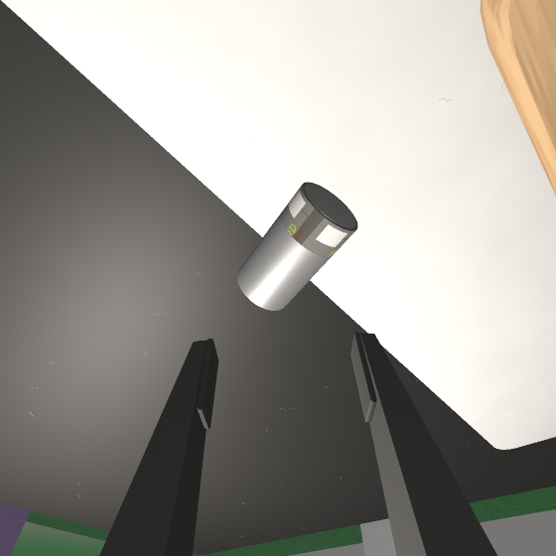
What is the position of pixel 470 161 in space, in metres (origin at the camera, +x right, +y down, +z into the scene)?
(0.091, -0.056, 0.165)

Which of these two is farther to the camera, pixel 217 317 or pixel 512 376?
pixel 512 376

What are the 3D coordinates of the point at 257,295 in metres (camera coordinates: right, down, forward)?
(-0.010, 0.009, 0.177)

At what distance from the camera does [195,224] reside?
187 mm

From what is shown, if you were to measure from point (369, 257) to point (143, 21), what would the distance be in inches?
5.98

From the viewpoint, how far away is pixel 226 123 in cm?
15.2

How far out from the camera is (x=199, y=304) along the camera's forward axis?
0.226 m

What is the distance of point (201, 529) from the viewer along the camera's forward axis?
566mm

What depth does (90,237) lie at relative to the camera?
19.1 centimetres

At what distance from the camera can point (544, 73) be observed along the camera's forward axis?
12.3 centimetres

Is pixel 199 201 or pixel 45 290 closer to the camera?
pixel 199 201

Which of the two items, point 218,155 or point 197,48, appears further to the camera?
point 218,155

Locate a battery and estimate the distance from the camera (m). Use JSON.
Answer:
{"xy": [296, 246], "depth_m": 0.158}

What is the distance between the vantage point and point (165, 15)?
12.7 cm

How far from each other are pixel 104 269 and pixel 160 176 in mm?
74

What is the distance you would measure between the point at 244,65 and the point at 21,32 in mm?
84

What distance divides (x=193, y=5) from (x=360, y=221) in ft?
0.389

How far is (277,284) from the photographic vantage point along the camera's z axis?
171 mm
